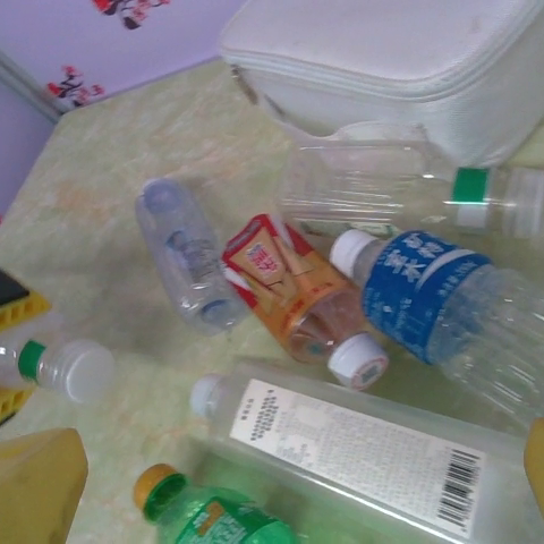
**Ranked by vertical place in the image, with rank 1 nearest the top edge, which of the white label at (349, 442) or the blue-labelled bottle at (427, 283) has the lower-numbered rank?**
the blue-labelled bottle

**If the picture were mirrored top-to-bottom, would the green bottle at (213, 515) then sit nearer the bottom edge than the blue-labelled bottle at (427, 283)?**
no

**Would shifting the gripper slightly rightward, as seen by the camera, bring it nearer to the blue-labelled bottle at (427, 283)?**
yes

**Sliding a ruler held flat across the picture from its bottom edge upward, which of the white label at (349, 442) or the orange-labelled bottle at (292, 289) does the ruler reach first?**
the white label

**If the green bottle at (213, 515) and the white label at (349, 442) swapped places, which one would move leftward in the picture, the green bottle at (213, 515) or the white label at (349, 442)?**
the white label

